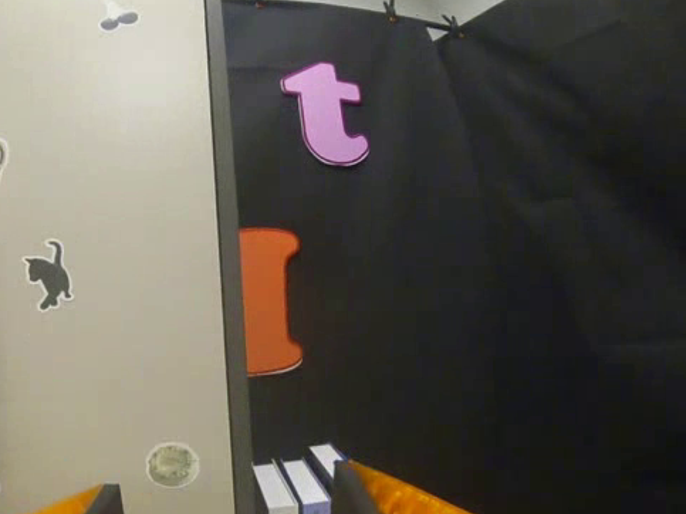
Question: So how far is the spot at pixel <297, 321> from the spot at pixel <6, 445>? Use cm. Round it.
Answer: around 60 cm

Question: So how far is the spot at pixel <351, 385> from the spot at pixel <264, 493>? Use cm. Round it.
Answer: around 40 cm

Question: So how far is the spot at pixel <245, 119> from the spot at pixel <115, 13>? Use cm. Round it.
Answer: around 54 cm

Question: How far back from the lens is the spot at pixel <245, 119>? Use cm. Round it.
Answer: around 84 cm

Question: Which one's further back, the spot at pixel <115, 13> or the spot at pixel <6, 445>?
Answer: the spot at pixel <115, 13>

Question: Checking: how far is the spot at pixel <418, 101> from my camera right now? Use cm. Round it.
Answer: around 100 cm

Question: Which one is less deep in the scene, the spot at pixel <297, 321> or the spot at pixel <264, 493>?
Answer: the spot at pixel <264, 493>

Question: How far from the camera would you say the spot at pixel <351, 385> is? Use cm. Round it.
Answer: around 83 cm

